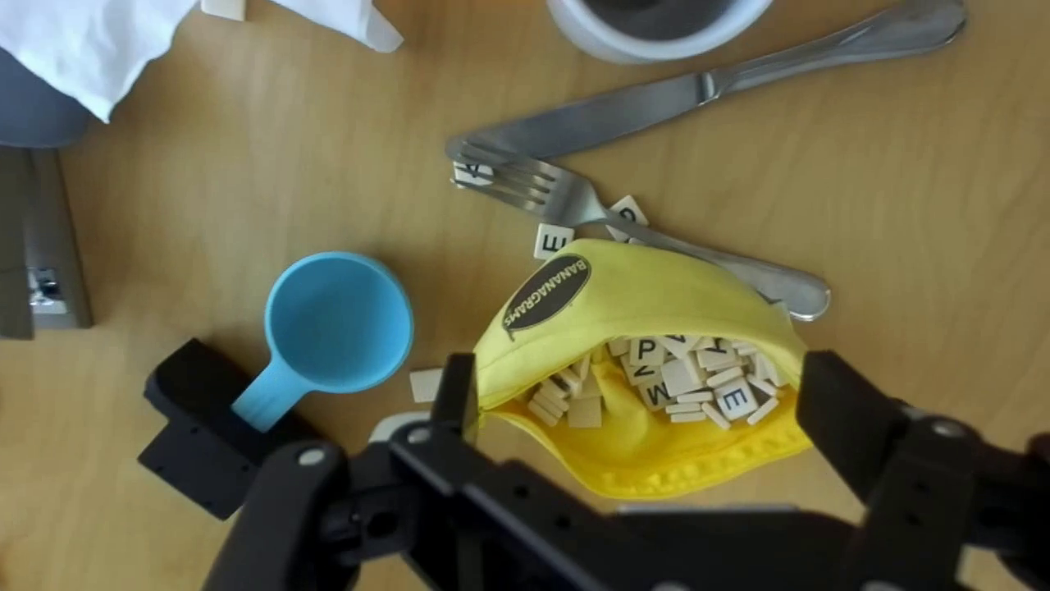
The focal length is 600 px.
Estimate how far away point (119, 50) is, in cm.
22.2
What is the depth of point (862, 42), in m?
0.281
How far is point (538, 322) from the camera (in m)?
0.285
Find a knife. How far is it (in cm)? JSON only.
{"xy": [916, 25], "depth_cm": 27.7}
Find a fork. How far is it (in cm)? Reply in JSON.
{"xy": [534, 185], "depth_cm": 30.1}
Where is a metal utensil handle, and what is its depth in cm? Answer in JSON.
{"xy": [785, 284], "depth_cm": 31.9}
